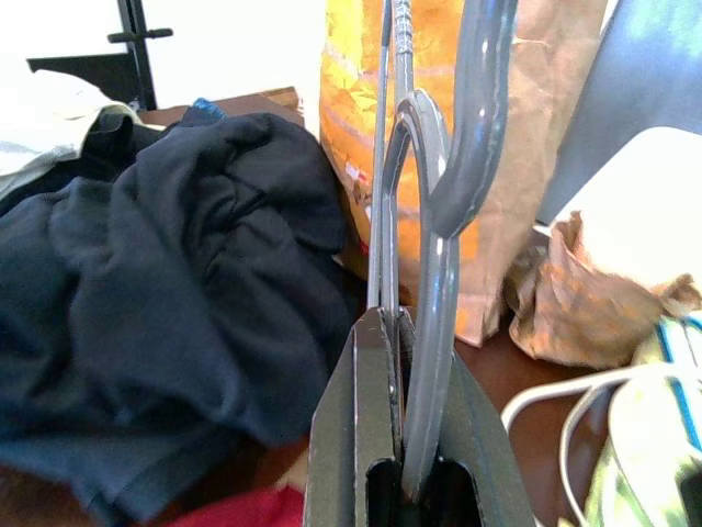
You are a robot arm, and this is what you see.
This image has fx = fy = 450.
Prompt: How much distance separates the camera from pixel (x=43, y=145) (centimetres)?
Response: About 34 cm

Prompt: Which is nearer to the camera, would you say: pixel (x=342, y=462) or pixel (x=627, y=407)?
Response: Pixel (x=342, y=462)

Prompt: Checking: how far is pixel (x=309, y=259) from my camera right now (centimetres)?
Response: About 32 cm

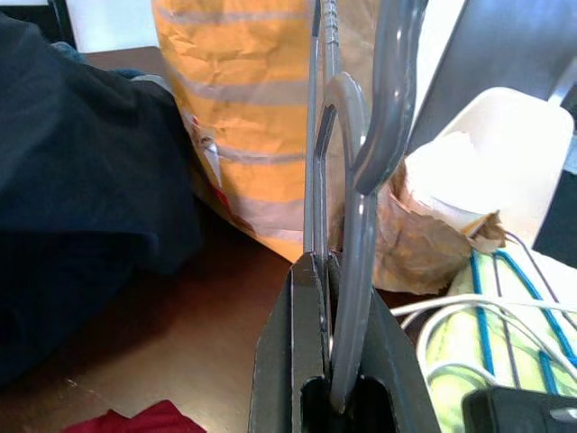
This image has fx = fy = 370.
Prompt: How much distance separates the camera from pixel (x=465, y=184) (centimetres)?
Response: About 28 cm

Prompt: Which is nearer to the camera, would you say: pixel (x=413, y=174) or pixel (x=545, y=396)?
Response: Pixel (x=545, y=396)

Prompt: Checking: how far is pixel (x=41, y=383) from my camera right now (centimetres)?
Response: About 24 cm

